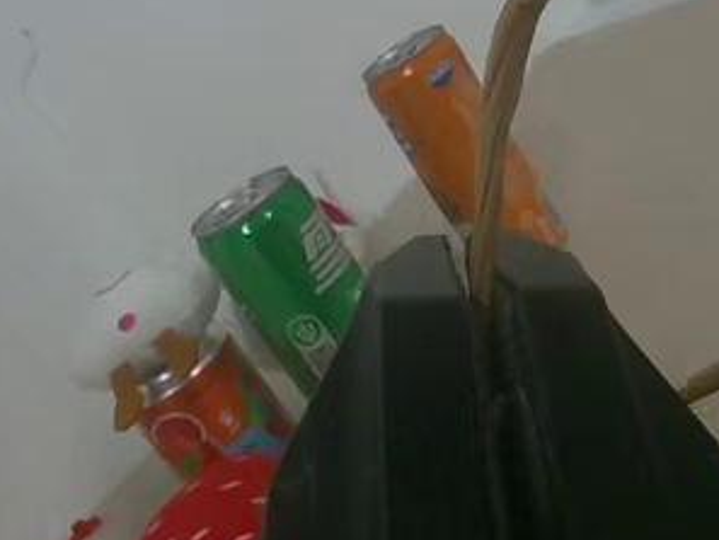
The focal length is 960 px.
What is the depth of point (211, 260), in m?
0.427
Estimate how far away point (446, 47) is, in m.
0.514
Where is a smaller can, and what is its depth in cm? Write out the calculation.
Position in the image: (219, 412)
Endpoints: (159, 455), (260, 380)
Size in the image = sqrt((260 - 159)**2 + (455 - 380)**2) = 126 px
Physical size ~ 6.0 cm
Depth = focal length * physical size / size in the image = 960 * 6.0 / 126 = 45.7 cm
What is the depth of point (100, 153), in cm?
62.0
